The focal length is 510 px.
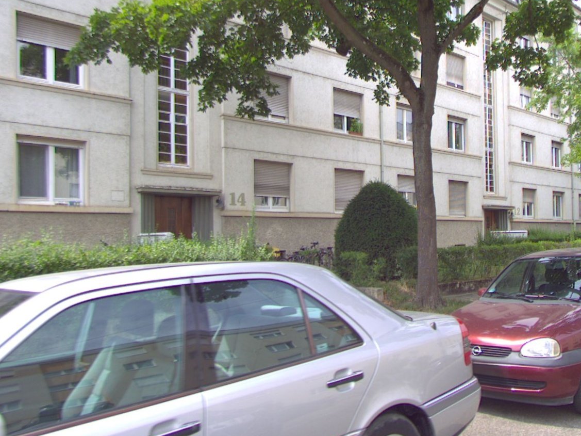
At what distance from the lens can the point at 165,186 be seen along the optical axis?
15279 millimetres

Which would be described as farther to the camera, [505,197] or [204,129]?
[505,197]

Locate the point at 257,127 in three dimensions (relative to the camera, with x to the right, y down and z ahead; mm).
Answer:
(-1075, -2950, 17468)

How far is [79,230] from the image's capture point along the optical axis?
14153 millimetres

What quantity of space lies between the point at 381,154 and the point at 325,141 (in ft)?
9.74

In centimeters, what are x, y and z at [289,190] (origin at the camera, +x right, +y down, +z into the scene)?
(-1, -93, 1837)

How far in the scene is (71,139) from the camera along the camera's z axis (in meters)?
14.3

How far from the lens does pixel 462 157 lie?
24.1m

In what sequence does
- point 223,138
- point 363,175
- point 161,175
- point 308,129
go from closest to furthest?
1. point 161,175
2. point 223,138
3. point 308,129
4. point 363,175

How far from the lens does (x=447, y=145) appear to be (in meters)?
26.9

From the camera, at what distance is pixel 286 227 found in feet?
59.1

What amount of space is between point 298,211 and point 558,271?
41.5ft

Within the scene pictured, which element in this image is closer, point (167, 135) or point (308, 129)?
point (167, 135)

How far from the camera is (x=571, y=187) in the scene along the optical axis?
3070 centimetres

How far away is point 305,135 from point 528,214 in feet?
53.5

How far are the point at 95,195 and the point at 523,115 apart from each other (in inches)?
908

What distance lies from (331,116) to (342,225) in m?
6.58

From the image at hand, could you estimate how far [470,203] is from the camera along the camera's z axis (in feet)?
80.3

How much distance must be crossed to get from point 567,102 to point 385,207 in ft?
28.1

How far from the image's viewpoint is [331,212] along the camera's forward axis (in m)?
19.1

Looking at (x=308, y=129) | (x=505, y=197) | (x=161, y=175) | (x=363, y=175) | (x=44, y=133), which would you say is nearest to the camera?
(x=44, y=133)

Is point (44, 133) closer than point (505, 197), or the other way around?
point (44, 133)

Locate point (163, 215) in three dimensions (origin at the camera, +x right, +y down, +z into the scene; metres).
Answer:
(-3.83, -0.08, 16.10)
